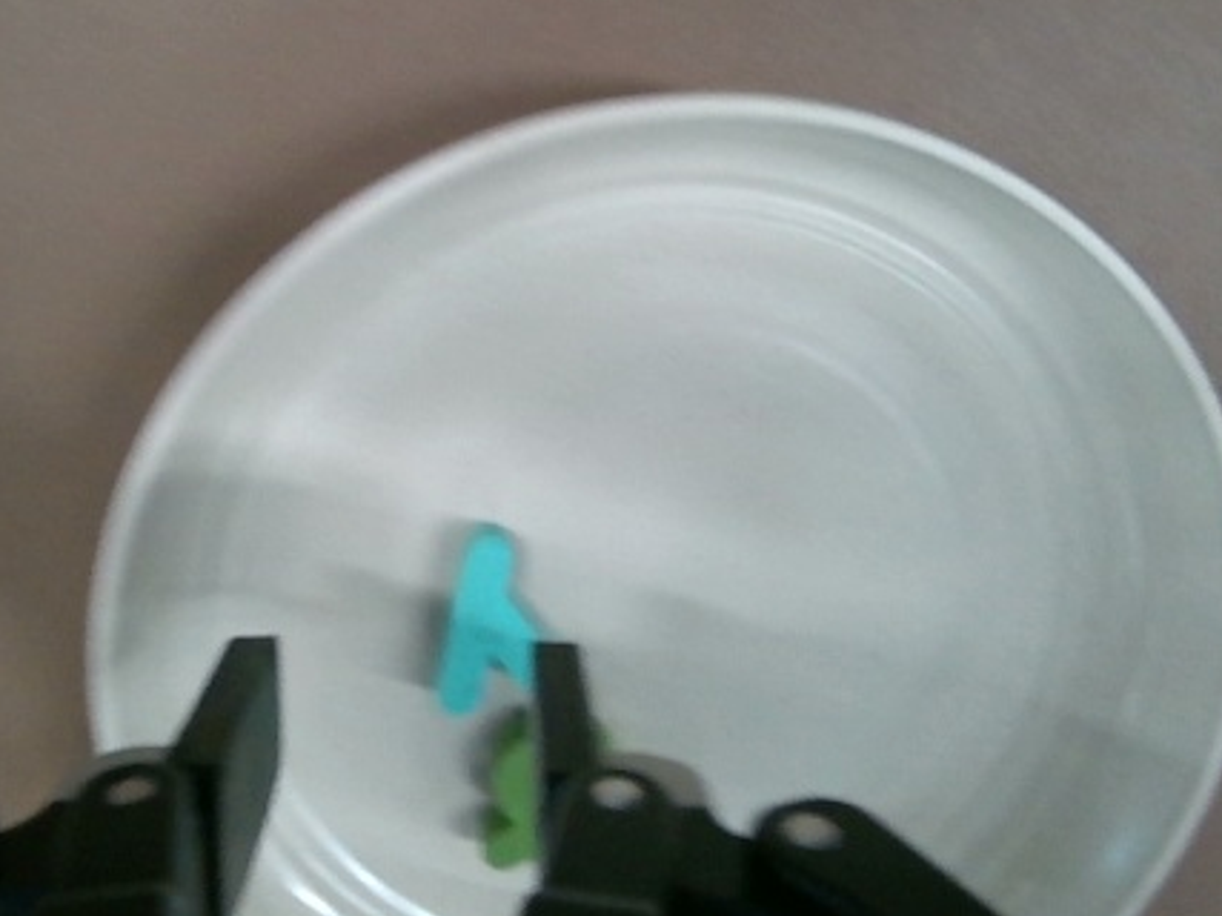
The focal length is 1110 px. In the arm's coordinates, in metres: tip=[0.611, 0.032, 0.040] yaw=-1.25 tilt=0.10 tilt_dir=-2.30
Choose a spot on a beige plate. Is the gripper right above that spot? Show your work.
Beige plate: at (931, 413)
Where the gripper would land: (410, 590)
Error right in the image ≈ 0.094 m
Error up in the image ≈ 0.031 m
Image right, in the arm's axes = (cos(yaw), sin(yaw)) = (cos(-1.25), sin(-1.25)) = (0.315, -0.949)
Image up, in the arm's axes = (-sin(yaw), cos(yaw)) = (0.949, 0.315)
Move = error right × image right + error up × image up = 0.094 × (0.315, -0.949) + 0.031 × (0.949, 0.315) = (0.059, -0.079) m
Goal = tip + move = (0.611, 0.032) + (0.059, -0.079) = (0.670, -0.047) m
Distance to move = √(0.059² + (-0.079)²) = 0.099 m
Lined up (within 0.02 m)? 0.099 ≥ 0.02, so no
